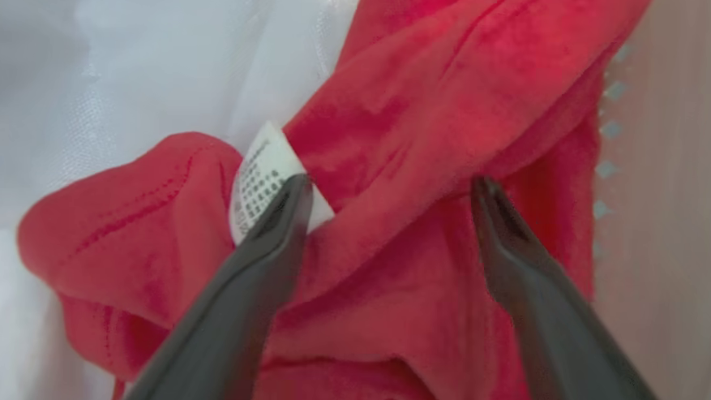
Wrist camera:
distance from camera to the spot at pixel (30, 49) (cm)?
About 15.4 centimeters.

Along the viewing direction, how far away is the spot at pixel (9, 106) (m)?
About 0.149 meters.

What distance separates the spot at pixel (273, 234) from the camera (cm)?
About 8.7 centimeters.

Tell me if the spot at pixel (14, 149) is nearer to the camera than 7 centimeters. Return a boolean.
False

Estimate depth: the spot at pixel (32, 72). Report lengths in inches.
About 6.1 inches.

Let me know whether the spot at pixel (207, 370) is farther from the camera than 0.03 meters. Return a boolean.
True

